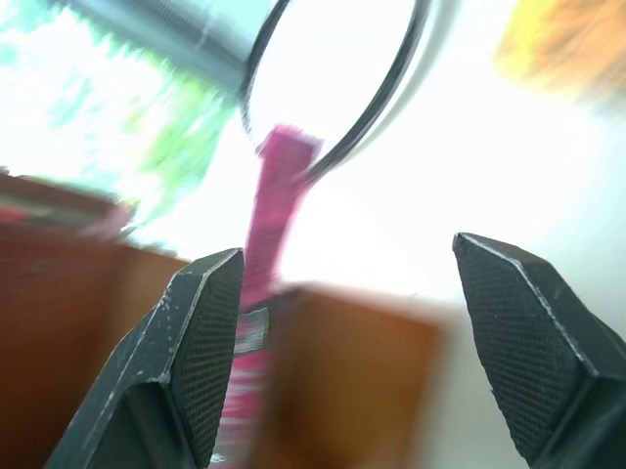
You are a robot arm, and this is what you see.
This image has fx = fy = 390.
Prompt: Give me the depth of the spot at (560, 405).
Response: 2.4 inches.

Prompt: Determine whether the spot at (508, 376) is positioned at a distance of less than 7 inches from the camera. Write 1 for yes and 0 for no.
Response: 1

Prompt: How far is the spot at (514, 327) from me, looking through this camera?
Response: 2.9 inches.

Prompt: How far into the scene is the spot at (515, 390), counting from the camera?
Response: 2.9 inches.

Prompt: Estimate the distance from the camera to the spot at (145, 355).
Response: 2.4 inches.

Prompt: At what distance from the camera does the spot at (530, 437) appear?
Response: 2.7 inches.

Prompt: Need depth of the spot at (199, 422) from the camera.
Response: 2.6 inches.

